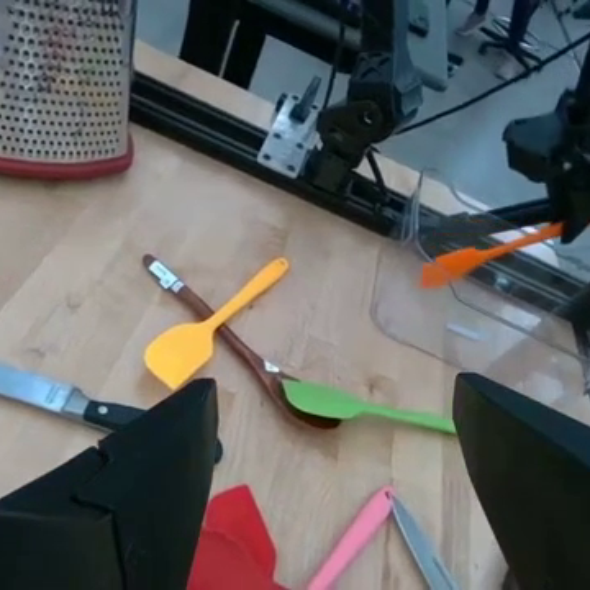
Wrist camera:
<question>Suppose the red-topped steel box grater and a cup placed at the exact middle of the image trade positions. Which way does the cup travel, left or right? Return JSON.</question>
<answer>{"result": "left"}</answer>
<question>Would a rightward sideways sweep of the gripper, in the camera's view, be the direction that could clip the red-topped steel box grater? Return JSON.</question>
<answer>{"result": "no"}</answer>
